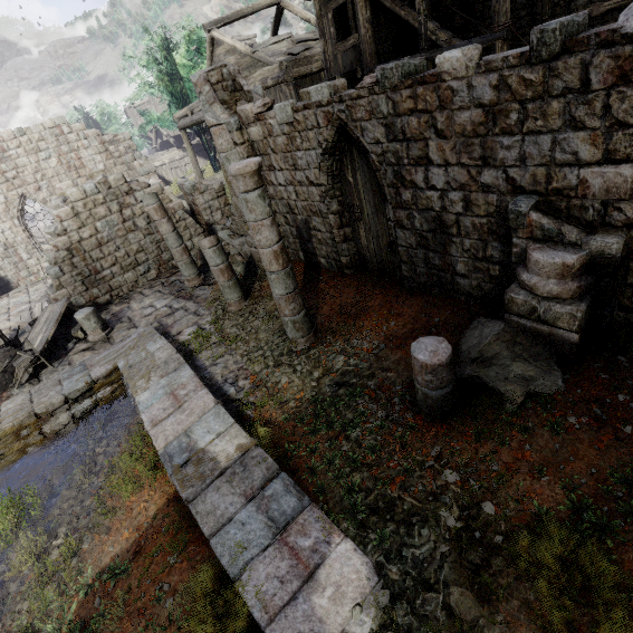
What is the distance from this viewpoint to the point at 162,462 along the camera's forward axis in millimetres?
6134

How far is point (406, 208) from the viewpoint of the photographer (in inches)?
274

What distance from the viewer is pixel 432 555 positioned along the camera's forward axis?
12.7 feet

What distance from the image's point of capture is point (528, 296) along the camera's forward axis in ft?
16.5

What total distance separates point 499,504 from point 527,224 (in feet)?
12.3

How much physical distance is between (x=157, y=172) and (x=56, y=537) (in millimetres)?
35851

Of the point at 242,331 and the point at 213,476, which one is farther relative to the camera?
the point at 242,331

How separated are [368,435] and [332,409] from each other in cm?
90

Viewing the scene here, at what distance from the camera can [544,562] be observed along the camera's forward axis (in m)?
3.31

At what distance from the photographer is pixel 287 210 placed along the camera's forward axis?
10.4m

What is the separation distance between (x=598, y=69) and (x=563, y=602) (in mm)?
5436

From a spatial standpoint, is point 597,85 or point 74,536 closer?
point 597,85

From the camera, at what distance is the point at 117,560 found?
526 centimetres

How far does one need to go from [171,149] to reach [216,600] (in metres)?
45.9

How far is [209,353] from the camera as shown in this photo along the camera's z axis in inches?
353

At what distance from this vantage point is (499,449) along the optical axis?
4.48 m

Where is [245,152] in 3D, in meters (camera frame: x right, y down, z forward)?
(-1.97, -4.59, 9.97)

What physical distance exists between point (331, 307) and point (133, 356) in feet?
17.0

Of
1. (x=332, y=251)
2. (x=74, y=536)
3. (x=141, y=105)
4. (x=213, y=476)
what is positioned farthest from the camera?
(x=141, y=105)

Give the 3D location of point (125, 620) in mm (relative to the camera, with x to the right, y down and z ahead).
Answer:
(-2354, 3757, 4621)

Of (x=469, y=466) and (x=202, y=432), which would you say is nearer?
(x=469, y=466)

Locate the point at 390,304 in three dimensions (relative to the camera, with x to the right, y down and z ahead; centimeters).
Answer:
(166, -28, 790)

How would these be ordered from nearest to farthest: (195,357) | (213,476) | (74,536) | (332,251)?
(213,476), (74,536), (195,357), (332,251)
